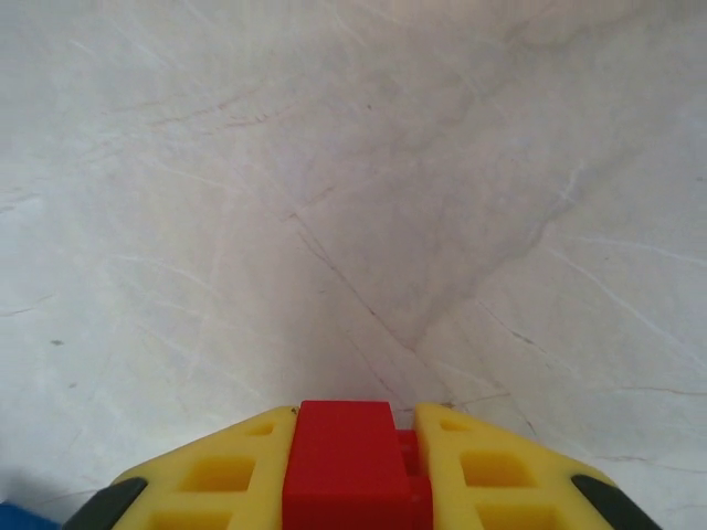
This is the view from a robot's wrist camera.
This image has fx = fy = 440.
(1) How far into the scene is point (399, 122), counting from the camera (cm)?
Solution: ~9.8 cm
(2) How far into the scene is point (457, 449), counting from the camera (cm)?
Solution: ~7.0 cm
(3) How far into the scene is point (394, 329), counting from the camera (cm)?
Solution: ~10.3 cm
(4) How far into the scene is point (245, 44), counting from the camera (cm)?
Solution: ~10.0 cm
(5) How far into the scene is point (678, 310), counting from the camera (cm)?
Solution: ~9.4 cm
